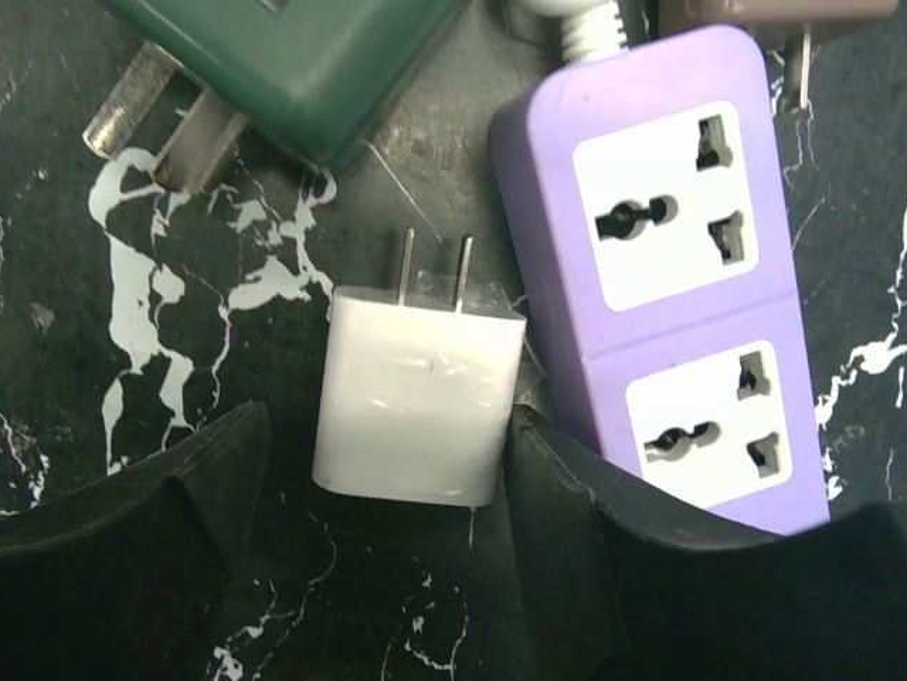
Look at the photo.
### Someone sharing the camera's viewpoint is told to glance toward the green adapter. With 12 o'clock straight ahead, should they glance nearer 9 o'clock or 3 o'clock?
9 o'clock

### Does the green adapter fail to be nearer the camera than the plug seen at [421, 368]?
no

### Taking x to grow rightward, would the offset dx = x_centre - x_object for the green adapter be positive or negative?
positive

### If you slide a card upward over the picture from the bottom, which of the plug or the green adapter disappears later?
the green adapter

